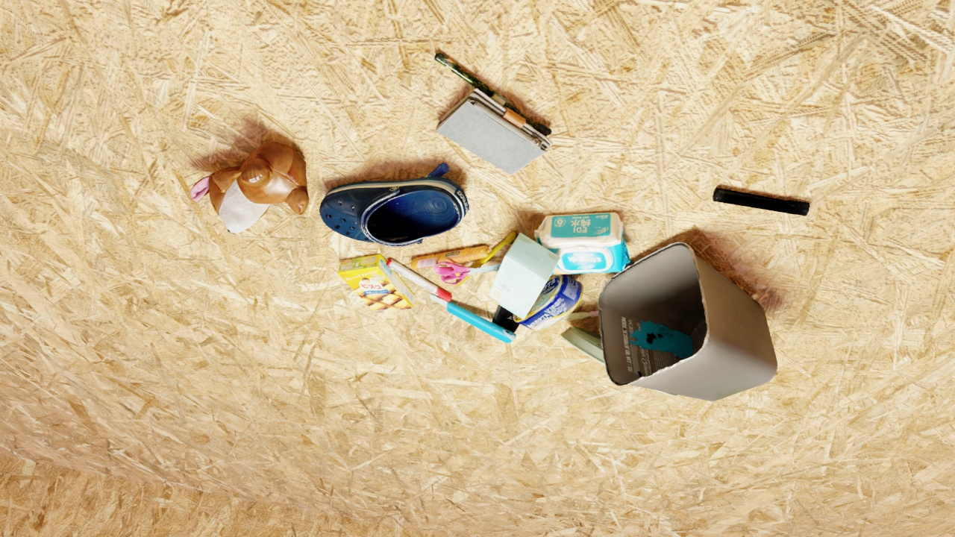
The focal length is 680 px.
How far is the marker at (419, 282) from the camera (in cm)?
125.6
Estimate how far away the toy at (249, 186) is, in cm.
105.0
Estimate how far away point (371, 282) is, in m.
1.260
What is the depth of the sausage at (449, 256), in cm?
117.9
